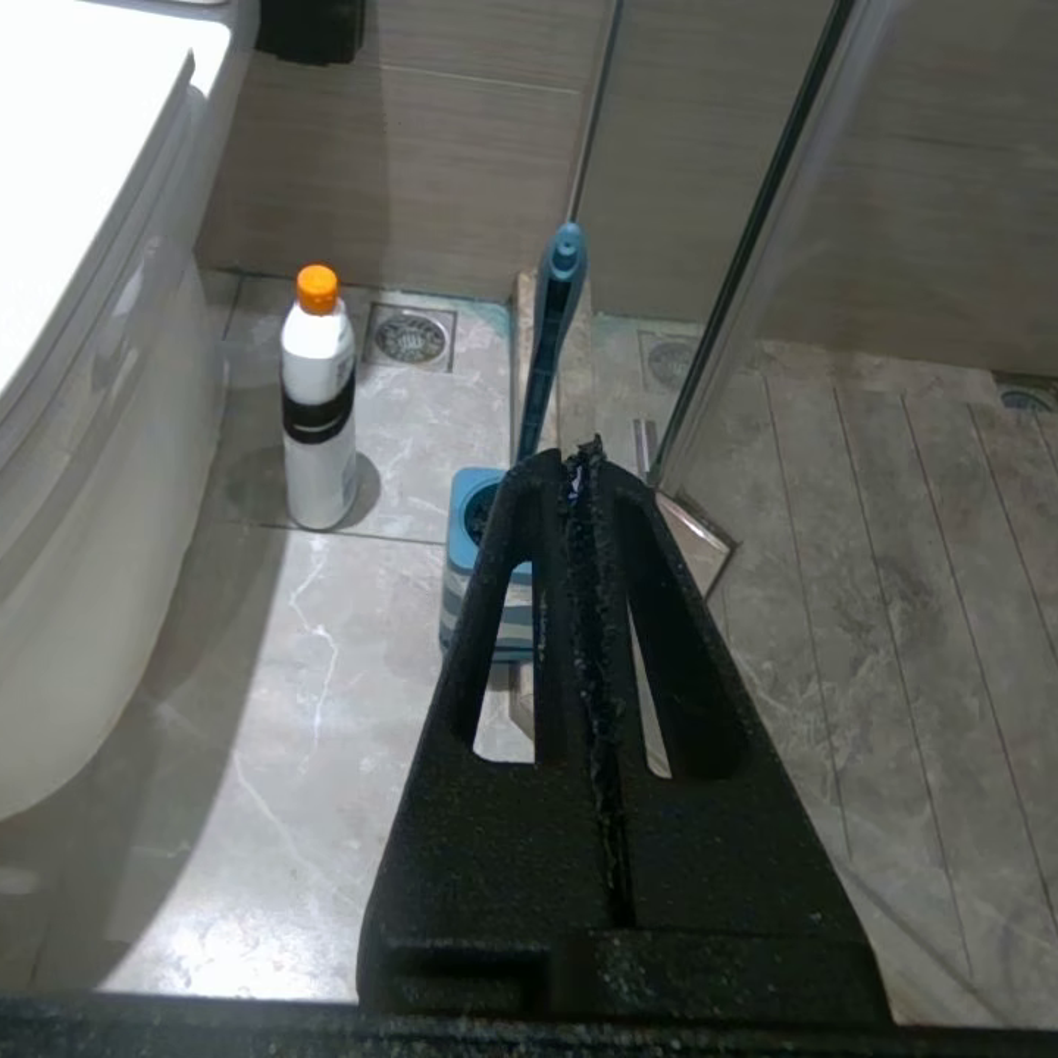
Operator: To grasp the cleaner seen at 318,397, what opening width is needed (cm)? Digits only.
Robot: 6.1
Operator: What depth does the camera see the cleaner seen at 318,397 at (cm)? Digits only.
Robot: 77.8
